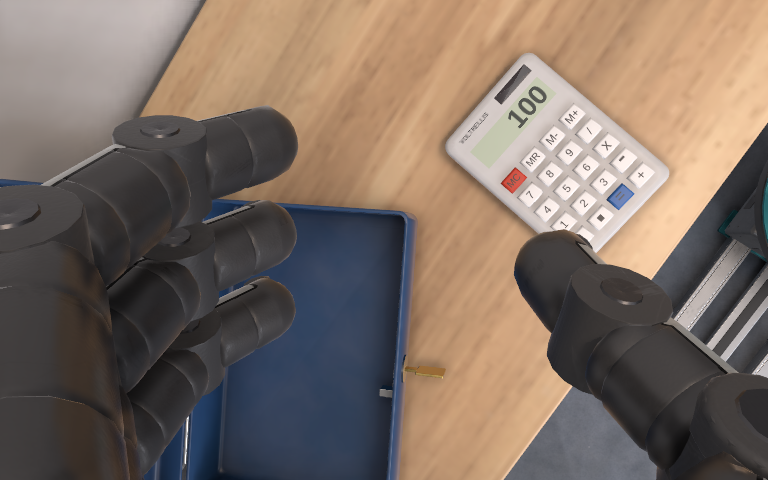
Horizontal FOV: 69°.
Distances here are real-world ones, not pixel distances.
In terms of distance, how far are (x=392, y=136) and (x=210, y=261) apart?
37.4 centimetres

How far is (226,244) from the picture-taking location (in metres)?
0.118

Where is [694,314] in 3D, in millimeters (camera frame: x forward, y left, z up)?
(1270, -702, -168)

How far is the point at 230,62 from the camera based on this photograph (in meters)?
0.502

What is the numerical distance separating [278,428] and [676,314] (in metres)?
1.090

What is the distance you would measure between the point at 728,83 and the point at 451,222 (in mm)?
233

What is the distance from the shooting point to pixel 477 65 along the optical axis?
46.0 centimetres

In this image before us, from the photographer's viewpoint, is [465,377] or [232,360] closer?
[232,360]

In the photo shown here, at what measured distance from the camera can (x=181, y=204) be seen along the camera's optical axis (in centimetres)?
9.7

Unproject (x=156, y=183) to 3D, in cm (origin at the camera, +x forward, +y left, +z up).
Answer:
(9.1, 3.7, 0.9)

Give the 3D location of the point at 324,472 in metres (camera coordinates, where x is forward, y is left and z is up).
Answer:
(0.489, 0.052, -0.202)

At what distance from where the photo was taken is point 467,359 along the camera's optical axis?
0.466 m

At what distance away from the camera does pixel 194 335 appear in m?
0.124

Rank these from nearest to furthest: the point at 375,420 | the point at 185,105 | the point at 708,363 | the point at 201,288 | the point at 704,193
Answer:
1. the point at 708,363
2. the point at 201,288
3. the point at 704,193
4. the point at 375,420
5. the point at 185,105

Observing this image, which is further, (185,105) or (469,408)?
(185,105)

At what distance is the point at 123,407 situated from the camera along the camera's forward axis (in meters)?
0.083

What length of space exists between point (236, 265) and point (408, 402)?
1.259 feet

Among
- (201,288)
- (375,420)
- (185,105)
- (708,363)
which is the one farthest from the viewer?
(185,105)

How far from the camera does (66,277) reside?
6.6 centimetres

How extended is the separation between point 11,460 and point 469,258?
43.2 cm

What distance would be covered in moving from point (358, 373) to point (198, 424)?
0.454 feet

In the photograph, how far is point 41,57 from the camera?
40.2 cm

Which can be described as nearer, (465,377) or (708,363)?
(708,363)
